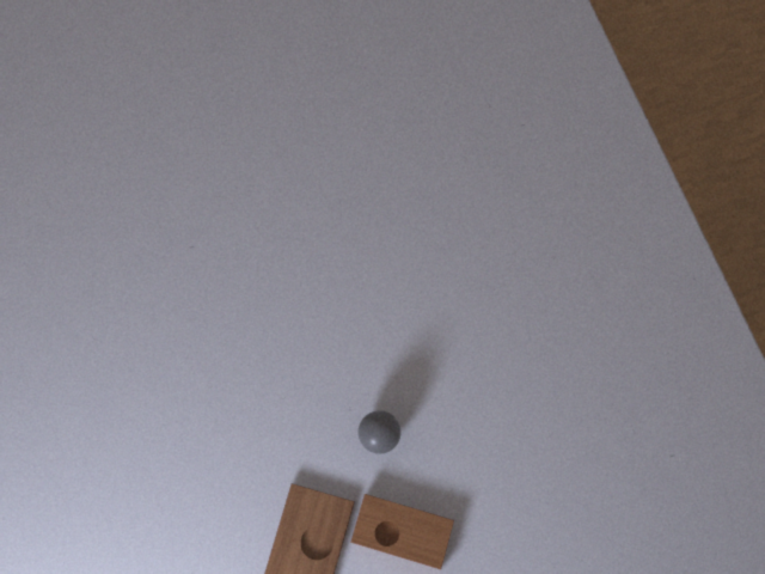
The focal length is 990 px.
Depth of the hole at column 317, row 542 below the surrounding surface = 0.5 cm
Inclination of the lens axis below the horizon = 75°
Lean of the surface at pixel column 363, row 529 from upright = 90°
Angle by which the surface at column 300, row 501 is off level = 0°
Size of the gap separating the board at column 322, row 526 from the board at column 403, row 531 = 0.7 cm
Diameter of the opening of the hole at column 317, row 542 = 2.8 cm
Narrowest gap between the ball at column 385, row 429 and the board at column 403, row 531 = 3.4 cm
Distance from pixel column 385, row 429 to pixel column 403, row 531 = 8.6 cm
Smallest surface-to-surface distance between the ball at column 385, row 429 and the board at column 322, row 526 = 4.3 cm
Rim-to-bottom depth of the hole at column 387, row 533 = 0.8 cm
